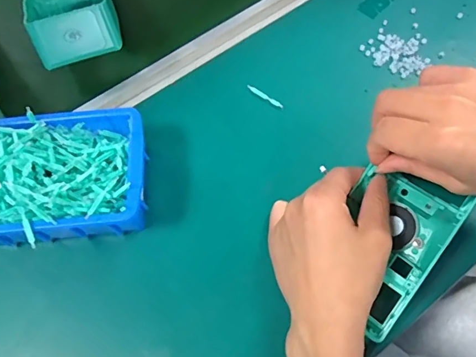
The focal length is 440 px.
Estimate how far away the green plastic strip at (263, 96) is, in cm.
42.0
